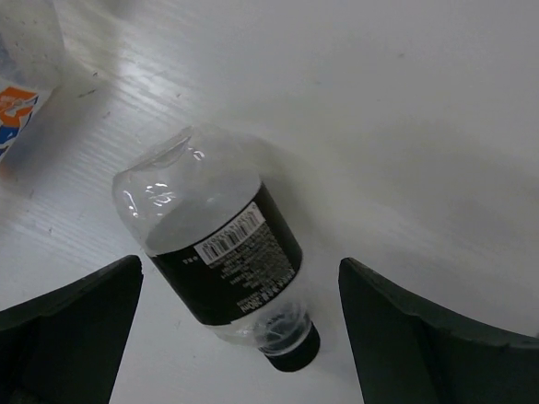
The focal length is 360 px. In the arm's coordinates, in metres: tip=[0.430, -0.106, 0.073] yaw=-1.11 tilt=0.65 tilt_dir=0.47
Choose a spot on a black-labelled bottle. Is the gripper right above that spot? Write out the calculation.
Black-labelled bottle: at (211, 245)
Where the gripper would land: (238, 264)
Gap right in the picture ≈ -0.010 m
Gap up in the picture ≈ 0.011 m
Picture right, in the arm's axes = (cos(yaw), sin(yaw)) = (cos(-1.11), sin(-1.11)) = (0.445, -0.896)
Picture up, in the arm's axes = (-sin(yaw), cos(yaw)) = (0.896, 0.445)
Move = gap right · picture right + gap up · picture up = -0.010 · (0.445, -0.896) + 0.011 · (0.896, 0.445) = (0.005, 0.014) m
New position = tip + move = (0.430, -0.106) + (0.005, 0.014) = (0.435, -0.092) m
Distance to move = √(0.005² + 0.014²) = 0.015 m
Lined up (within 0.02 m)? 0.015 < 0.02, so yes
